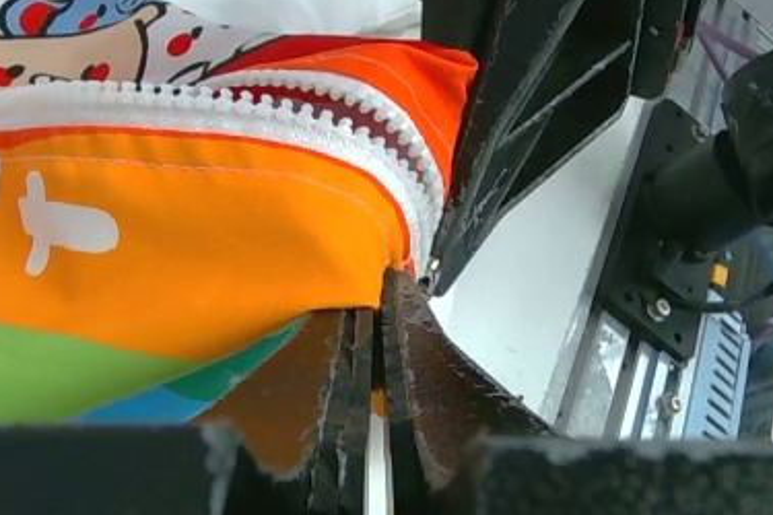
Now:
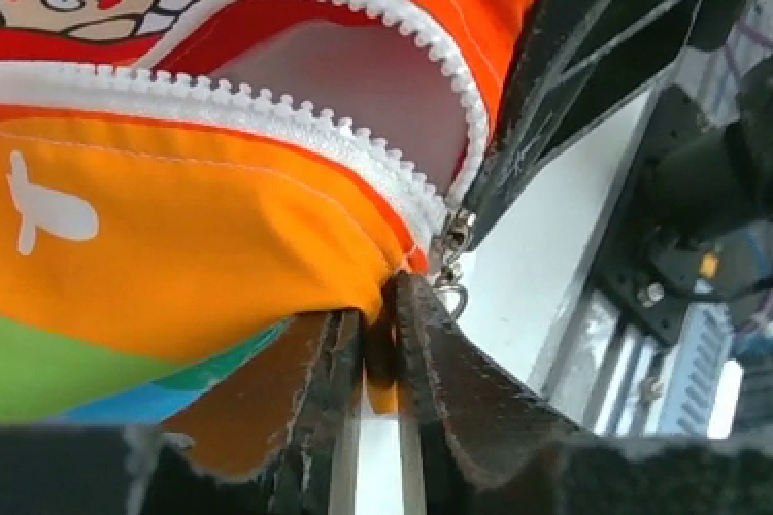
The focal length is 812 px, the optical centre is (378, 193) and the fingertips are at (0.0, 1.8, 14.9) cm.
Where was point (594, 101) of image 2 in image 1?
[550, 150]
